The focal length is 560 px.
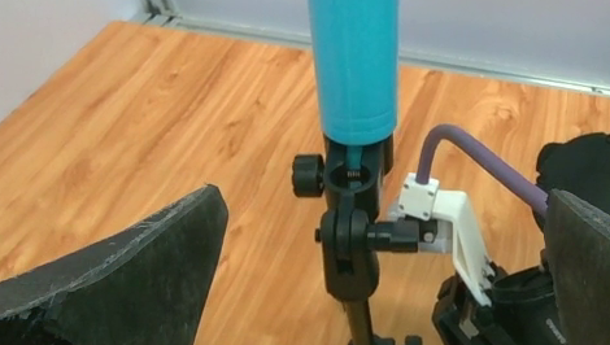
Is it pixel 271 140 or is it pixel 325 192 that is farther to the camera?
pixel 271 140

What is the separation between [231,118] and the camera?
62.5 cm

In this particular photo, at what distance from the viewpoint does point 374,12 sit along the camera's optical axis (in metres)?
0.189

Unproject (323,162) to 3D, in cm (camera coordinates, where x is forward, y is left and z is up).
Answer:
(22.9, -0.8, 0.4)

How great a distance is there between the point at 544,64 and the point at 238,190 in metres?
0.400

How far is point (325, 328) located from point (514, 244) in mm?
173

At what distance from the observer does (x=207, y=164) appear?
1.926 ft

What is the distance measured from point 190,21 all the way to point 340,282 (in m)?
0.660

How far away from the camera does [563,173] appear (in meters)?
0.237

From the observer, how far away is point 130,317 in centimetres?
10.2

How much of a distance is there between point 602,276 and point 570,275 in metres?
0.019

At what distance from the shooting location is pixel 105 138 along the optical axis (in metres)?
0.638

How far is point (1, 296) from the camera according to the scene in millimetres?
86

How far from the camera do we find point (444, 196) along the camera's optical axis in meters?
0.319

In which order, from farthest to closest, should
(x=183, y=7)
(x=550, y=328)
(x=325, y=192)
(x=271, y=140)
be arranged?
(x=183, y=7) → (x=271, y=140) → (x=550, y=328) → (x=325, y=192)

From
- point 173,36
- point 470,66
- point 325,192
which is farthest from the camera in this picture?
point 173,36

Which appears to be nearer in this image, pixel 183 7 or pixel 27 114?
pixel 27 114

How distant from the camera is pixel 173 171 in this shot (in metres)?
0.587

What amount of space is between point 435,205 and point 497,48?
0.431m

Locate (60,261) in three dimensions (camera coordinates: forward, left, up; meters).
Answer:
(0.101, 0.040, -0.015)

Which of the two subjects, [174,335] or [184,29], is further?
[184,29]

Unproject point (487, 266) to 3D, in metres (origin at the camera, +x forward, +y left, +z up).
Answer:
(0.331, -0.110, -0.057)

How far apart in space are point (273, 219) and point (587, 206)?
41.7 cm
